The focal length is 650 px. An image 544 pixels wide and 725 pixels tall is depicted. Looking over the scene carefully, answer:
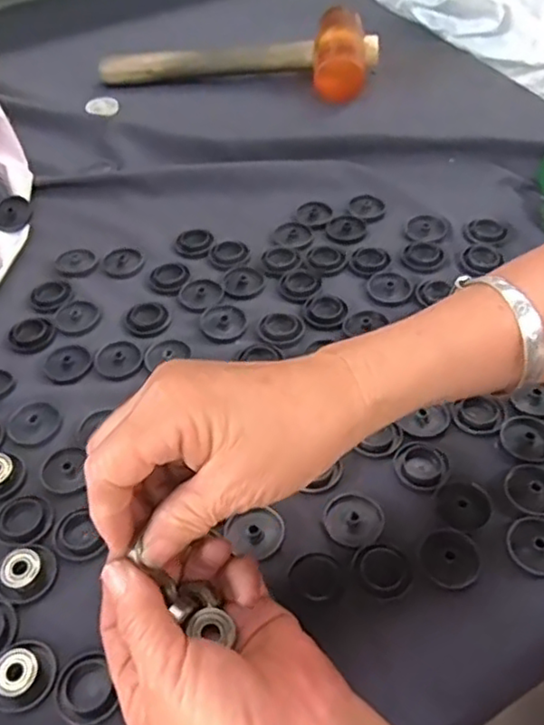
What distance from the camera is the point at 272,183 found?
594 mm

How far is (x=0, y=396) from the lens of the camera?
1.466 feet

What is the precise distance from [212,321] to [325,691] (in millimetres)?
292

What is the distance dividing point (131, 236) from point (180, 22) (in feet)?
1.582

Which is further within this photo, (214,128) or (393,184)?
(214,128)

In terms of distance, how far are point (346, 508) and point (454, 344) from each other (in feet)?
0.457

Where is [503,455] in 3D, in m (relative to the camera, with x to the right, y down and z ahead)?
(0.143, 0.058, 0.397)

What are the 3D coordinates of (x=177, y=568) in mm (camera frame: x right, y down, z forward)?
(-43, 95, 295)

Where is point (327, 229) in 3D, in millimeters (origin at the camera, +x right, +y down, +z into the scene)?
(47, -113, 554)

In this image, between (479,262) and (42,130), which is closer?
(479,262)

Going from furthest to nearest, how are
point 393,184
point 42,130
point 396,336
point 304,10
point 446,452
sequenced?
point 304,10
point 42,130
point 393,184
point 446,452
point 396,336

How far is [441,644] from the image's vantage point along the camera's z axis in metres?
0.327

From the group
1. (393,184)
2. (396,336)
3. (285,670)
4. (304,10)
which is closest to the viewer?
(285,670)

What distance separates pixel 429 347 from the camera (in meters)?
0.273

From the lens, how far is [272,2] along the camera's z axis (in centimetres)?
89.7

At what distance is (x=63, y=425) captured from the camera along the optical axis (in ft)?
1.401

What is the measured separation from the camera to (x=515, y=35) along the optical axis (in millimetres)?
765

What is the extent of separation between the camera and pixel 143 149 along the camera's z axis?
2.068 feet

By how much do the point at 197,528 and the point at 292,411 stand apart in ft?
0.210

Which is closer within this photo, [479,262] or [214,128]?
[479,262]

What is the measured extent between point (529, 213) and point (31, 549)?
46.2cm

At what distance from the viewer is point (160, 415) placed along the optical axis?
246 millimetres

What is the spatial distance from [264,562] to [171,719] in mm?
129
